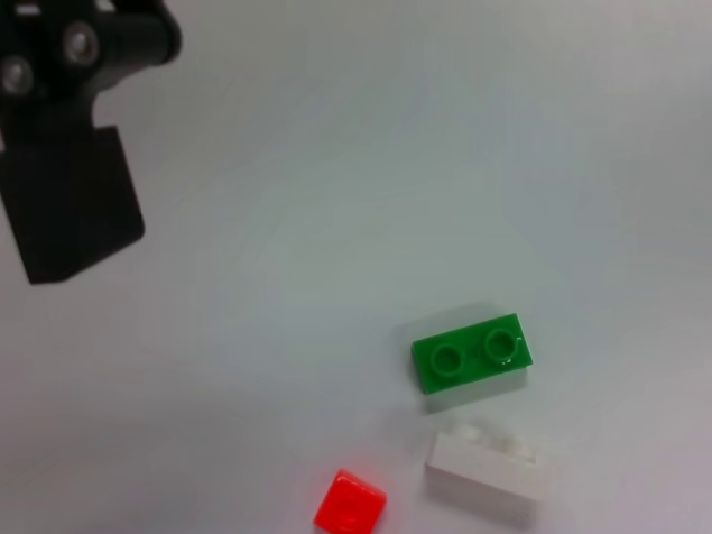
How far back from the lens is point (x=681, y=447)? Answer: 19.8 cm
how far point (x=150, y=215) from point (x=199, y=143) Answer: 2.8 cm
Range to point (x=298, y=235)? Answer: 21.3 cm
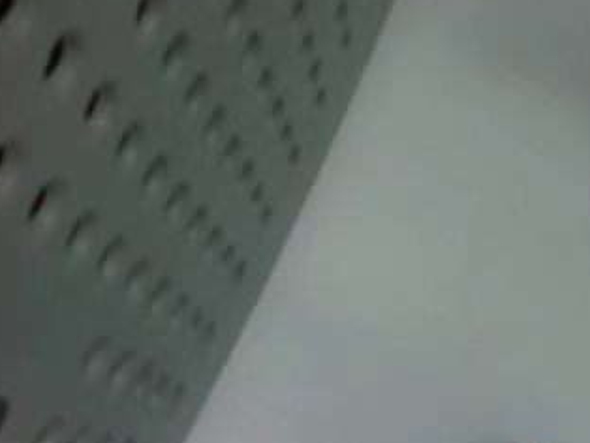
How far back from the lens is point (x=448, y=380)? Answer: 20.4 cm
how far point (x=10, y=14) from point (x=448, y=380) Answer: 13.5 cm
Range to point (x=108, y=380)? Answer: 14.0 cm
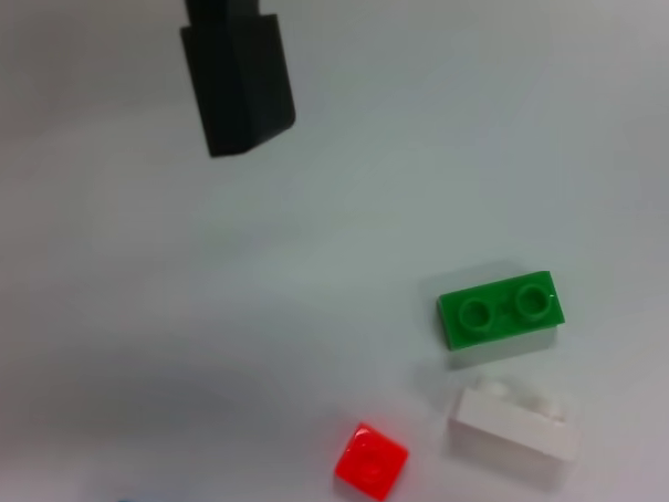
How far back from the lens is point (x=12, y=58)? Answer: 21.8 cm
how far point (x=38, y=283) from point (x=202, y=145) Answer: 6.5 cm
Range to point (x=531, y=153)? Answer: 20.4 cm
